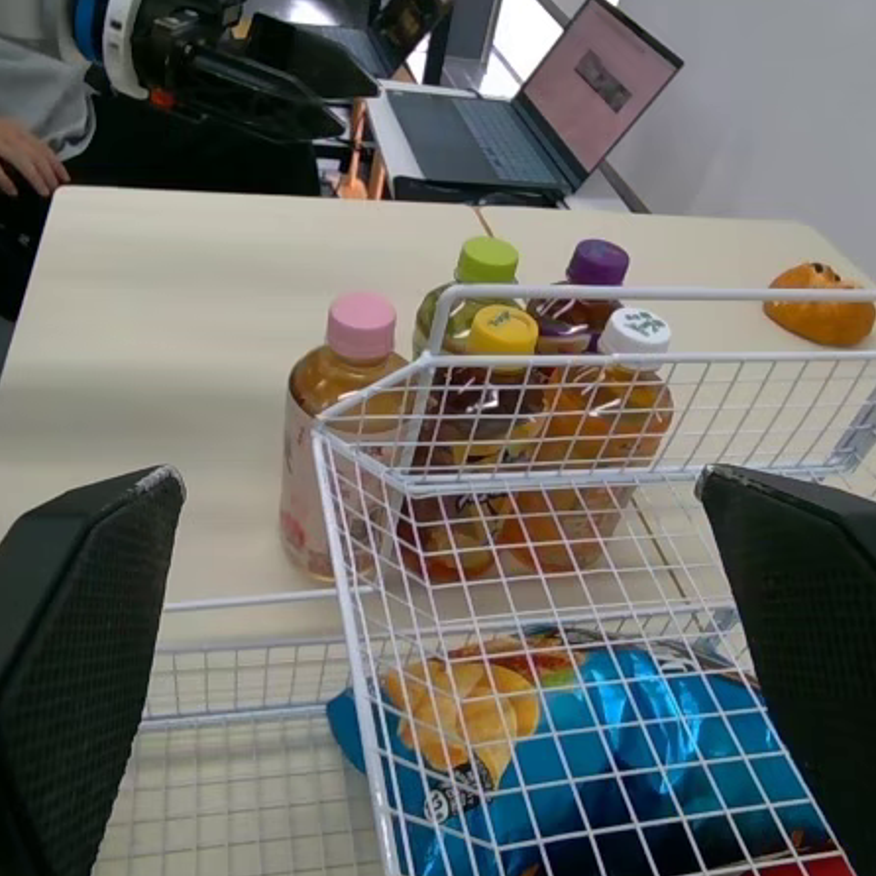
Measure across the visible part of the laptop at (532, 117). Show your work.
Physical size ≈ 36.0 cm
Edges: (421, 170), (671, 52)
Size in the image = √((671 - 421)² + (170 - 52)²) = 276 px
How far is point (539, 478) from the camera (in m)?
0.29
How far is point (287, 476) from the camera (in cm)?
37.4
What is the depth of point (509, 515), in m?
0.38
